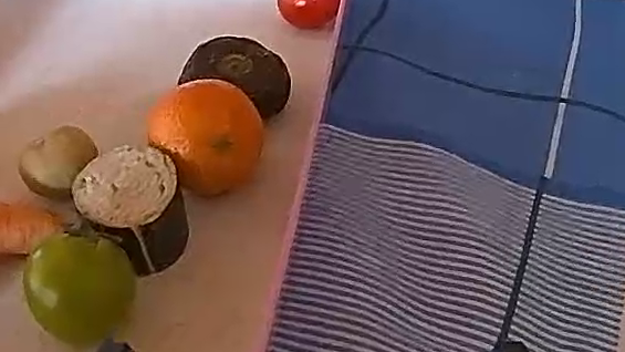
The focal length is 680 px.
- If the pink-rimmed tray at (76, 30) gets towed away from the middle of the image, which side goes first, right or left?
A. right
B. left
- B
- Ignoring the half of the frame that the part of the pink-rimmed tray at (76, 30) is missing from, which half remains to look at, left or right?
A. left
B. right
- A
